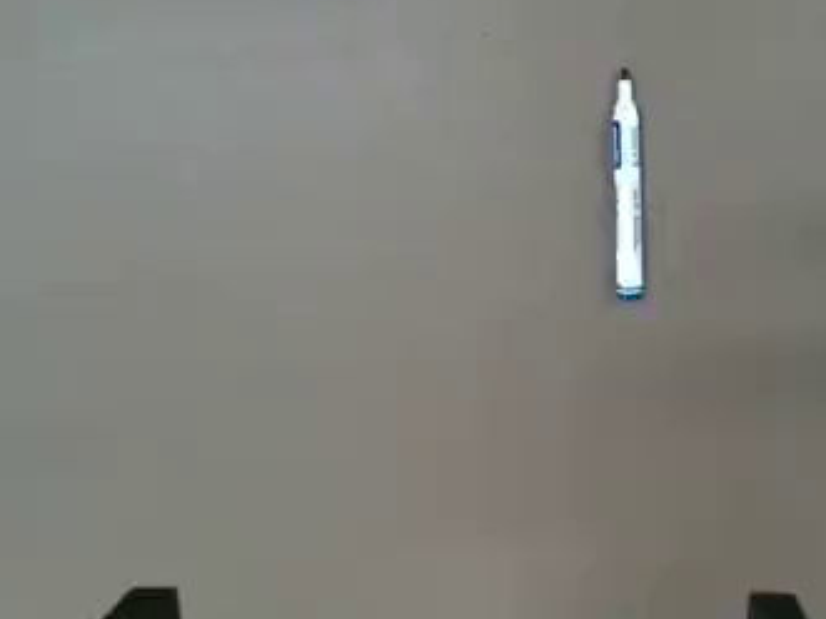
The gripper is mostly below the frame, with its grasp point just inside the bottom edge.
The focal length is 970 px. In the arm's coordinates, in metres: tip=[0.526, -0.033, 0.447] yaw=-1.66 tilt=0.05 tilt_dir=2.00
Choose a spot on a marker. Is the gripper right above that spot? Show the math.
Marker: at (625, 111)
Going straight down, the gripper lands at: (548, 268)
Gap right in the picture ~ 0.045 m
Gap up in the picture ~ 0.094 m
Picture right, in the arm's axes = (cos(yaw), sin(yaw)) = (cos(-1.66), sin(-1.66)) = (-0.089, -0.996)
Picture up, in the arm's axes = (-sin(yaw), cos(yaw)) = (0.996, -0.089)
Move = gap right * picture right + gap up * picture up = 0.045 * (-0.089, -0.996) + 0.094 * (0.996, -0.089) = (0.090, -0.053) m
New position = tip + move = (0.526, -0.033) + (0.090, -0.053) = (0.616, -0.086) m
Length of the move = sqrt(0.090**2 + (-0.053)**2) = 0.104 m
Lined up (within 0.02 m)? 0.104 >= 0.02, so no
